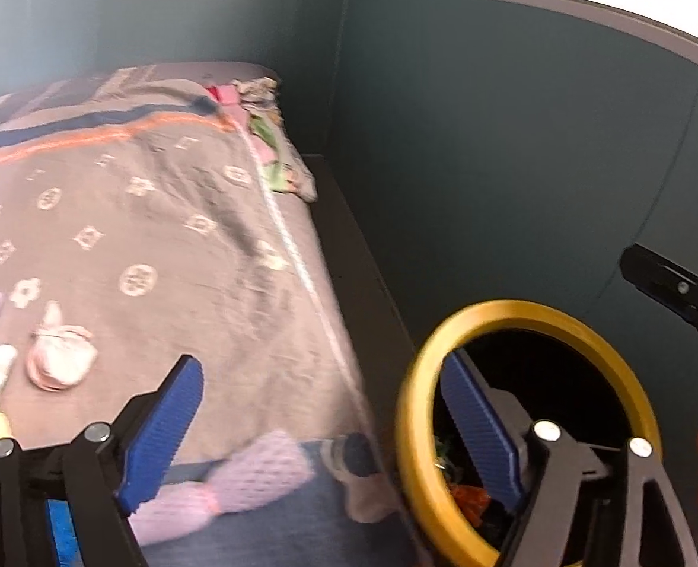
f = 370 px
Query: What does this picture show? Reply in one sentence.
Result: A two-fingered gripper with blue pads is held over the edge of a bed with a patterned cover, next to a yellow-rimmed bin.
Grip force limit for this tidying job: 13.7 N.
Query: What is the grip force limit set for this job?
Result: 13.7 N
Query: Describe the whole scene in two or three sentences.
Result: A bed with a grey patterned cover fills the left side, with a few pale crumpled items lying on it and a colourful bundle of cloth at its far edge. To the right, a dark container with a yellow rim stands by a dark blue-green wall. Black gripper fingers with blue pads reach in from the bottom of the view.
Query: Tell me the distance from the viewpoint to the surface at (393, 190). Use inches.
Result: 41.1
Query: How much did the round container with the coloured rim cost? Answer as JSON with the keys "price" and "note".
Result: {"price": null, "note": "The photo can't show what the container cost."}
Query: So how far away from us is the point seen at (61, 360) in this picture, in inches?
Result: 9.3
